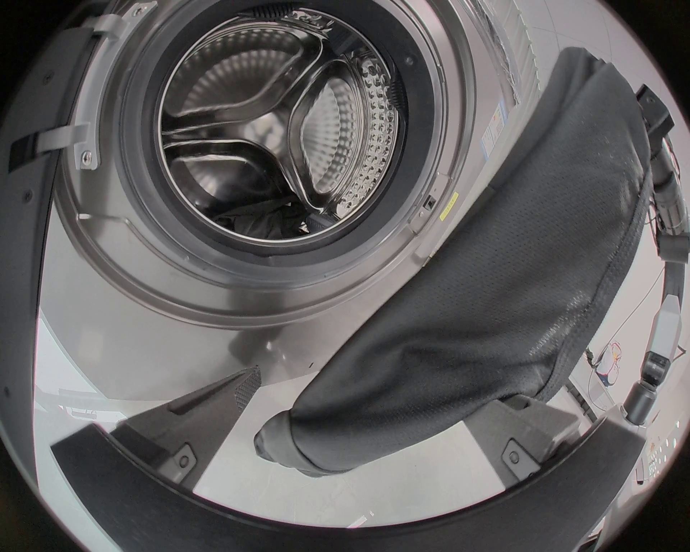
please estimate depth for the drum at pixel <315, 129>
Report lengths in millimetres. 353 millimetres.
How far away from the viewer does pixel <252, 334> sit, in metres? 0.228 metres.
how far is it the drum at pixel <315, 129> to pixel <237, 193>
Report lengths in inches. About 9.0 inches, straight-line.
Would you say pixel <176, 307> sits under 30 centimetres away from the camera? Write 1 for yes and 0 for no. 1
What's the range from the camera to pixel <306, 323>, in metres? 0.278 metres or so.
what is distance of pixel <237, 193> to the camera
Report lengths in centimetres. 37.0 centimetres.
